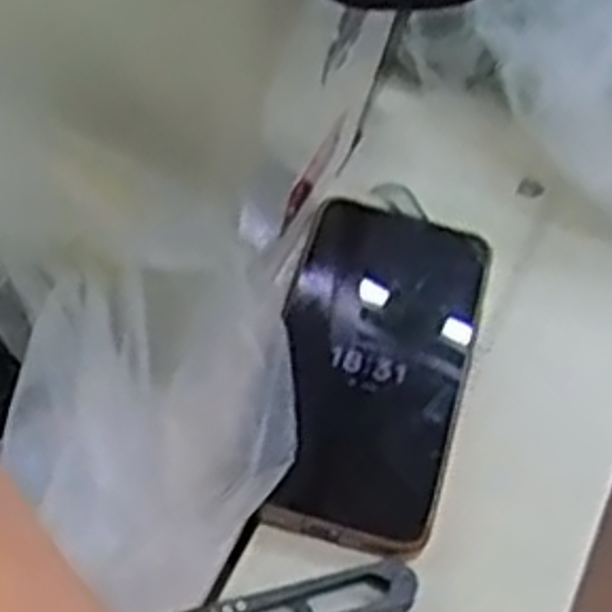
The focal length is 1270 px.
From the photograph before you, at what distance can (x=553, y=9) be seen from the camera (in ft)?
1.97

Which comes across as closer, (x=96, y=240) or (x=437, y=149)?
(x=96, y=240)

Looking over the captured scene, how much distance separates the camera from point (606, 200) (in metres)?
0.55

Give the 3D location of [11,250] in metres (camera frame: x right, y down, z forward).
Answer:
(-0.099, -0.019, 0.422)

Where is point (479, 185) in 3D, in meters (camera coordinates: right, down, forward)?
(0.079, -0.055, 0.589)

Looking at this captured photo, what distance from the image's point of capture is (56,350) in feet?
1.37

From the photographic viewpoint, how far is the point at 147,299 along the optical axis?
412 millimetres

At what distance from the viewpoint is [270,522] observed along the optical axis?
45.4cm

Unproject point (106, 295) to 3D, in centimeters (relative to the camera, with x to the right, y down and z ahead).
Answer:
(-6.6, -0.4, 42.0)

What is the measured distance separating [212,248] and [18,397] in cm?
8.0

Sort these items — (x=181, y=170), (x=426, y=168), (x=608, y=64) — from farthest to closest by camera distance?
1. (x=426, y=168)
2. (x=608, y=64)
3. (x=181, y=170)

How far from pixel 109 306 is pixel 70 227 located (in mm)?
30

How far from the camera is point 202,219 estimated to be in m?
0.40

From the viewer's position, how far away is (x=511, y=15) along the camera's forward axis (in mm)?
583

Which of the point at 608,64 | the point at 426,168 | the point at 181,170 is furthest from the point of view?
the point at 426,168

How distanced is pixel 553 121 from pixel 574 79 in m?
0.03

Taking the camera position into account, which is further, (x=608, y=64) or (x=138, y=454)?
(x=608, y=64)

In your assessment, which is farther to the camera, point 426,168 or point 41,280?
point 426,168

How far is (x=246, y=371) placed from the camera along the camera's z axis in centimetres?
41.1

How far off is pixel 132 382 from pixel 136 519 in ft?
0.15

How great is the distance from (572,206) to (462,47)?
0.09m

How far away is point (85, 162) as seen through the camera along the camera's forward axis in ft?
1.30

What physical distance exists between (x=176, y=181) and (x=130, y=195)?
16mm
